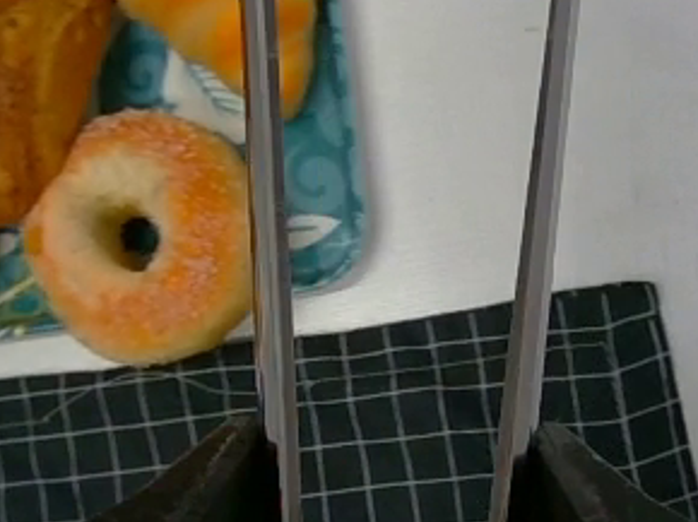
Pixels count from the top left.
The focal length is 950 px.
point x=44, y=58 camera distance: 0.339 m.
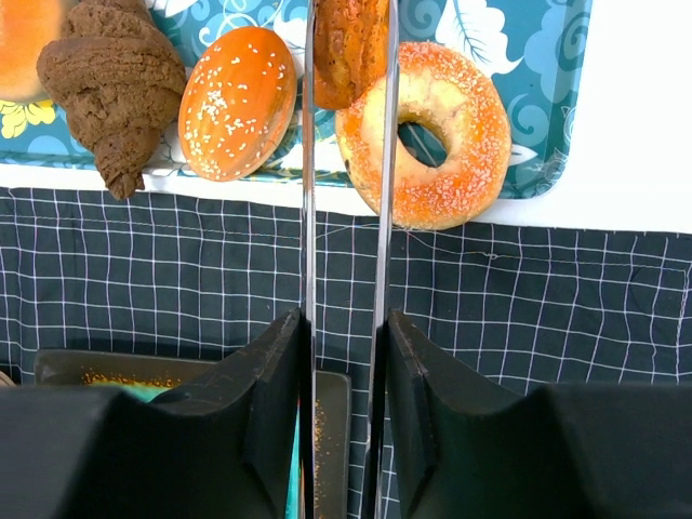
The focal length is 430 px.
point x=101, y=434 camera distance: 0.032 m.
